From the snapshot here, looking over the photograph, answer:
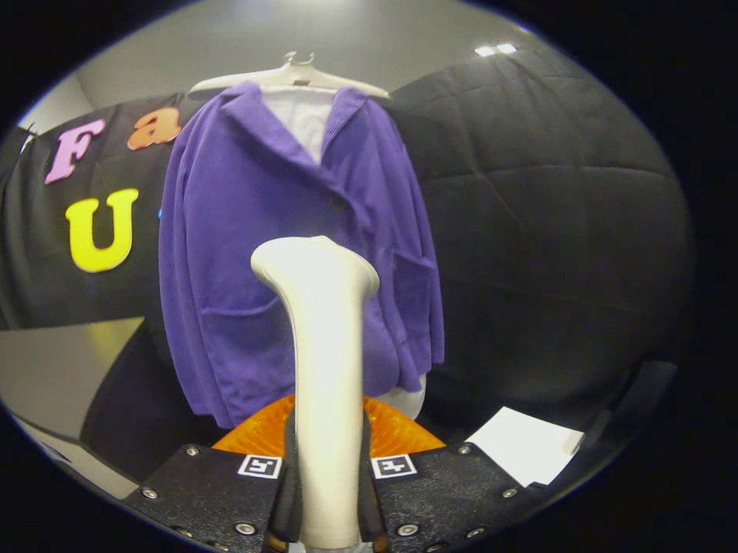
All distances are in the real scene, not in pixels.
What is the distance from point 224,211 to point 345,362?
25.7 cm

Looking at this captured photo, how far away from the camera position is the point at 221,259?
0.260 metres

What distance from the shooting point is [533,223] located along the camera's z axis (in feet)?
1.961

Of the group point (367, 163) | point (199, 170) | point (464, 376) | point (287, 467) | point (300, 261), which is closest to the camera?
point (287, 467)

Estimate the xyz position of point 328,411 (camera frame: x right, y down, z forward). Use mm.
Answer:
(-15, 67, 94)

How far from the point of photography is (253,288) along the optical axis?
0.282 m

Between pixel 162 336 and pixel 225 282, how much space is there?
27.11 inches

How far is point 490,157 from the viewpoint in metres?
0.650

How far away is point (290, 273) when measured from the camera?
13.6 cm

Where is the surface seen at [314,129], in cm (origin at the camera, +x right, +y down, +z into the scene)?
(-7.1, -25.6, 31.2)

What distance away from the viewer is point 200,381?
27.0 centimetres

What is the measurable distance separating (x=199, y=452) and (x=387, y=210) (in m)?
0.360

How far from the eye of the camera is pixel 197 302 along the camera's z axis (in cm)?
24.8

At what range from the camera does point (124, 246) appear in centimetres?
55.0

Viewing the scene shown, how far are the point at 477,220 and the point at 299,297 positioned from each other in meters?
0.751

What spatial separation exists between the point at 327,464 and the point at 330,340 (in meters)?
0.067

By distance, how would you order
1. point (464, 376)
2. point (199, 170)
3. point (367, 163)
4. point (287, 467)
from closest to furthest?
point (287, 467)
point (199, 170)
point (367, 163)
point (464, 376)

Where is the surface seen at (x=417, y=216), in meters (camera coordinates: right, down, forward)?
(0.083, -0.114, 0.409)

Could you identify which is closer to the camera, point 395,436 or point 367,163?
point 395,436

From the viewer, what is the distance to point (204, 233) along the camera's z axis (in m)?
0.247

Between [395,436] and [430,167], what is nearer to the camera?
[395,436]

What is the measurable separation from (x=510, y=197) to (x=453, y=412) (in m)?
0.891

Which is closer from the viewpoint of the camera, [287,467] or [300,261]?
[287,467]
